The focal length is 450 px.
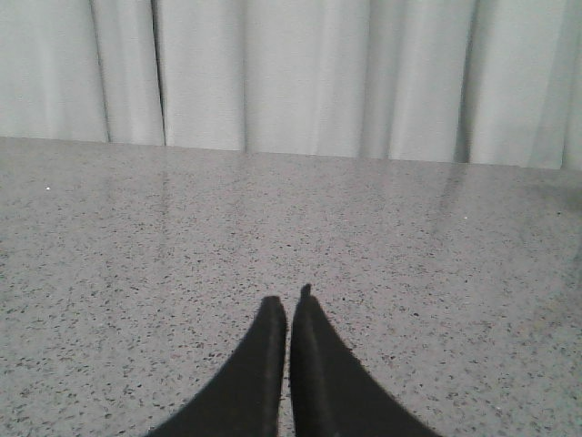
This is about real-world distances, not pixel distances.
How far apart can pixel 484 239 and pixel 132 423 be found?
31.7cm

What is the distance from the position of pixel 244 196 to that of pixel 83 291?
19.9 cm

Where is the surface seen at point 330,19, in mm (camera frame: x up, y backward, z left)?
(214, -535, -46)

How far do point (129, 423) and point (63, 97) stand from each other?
0.497 meters

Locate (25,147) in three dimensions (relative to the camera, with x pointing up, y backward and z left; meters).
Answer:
(0.065, -0.563, 0.330)

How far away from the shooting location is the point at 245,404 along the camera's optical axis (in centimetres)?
6.8

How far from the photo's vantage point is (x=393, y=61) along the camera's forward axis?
1.951ft

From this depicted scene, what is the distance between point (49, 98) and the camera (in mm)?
581

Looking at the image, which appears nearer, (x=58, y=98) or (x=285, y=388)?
(x=285, y=388)

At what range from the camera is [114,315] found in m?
0.267

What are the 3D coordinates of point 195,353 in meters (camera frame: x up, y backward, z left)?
(-0.082, -0.241, 0.051)

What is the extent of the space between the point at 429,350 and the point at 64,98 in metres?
0.537

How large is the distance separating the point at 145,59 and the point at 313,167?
24.6cm

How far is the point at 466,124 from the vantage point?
63.7 cm

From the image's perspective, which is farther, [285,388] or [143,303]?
[143,303]

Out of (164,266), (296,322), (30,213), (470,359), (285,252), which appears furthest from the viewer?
(30,213)

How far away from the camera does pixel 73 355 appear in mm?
234

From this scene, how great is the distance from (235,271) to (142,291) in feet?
0.210

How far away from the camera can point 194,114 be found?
58.7 cm

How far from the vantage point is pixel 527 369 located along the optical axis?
9.69 inches

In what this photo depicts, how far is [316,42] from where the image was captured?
571mm

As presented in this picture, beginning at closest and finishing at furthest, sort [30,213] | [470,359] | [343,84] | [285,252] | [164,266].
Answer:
[470,359] → [164,266] → [285,252] → [30,213] → [343,84]

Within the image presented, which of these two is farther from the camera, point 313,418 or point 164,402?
point 164,402
